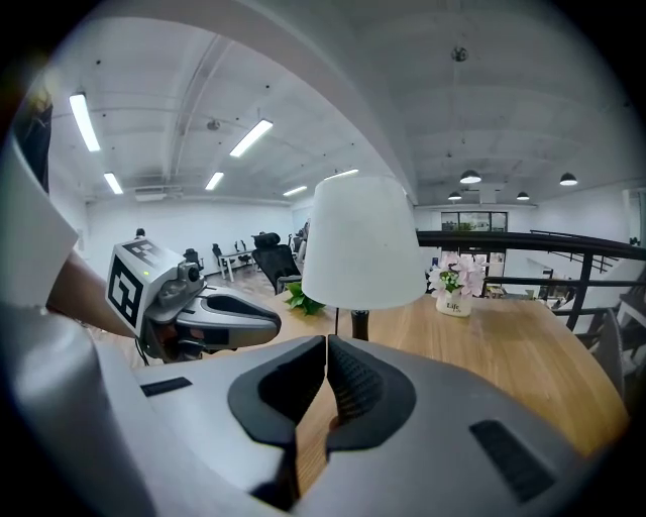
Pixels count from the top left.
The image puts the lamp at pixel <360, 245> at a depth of 182 mm.
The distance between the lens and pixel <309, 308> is 556 mm.
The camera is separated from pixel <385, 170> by 4876 mm.
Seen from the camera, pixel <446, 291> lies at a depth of 375 mm.
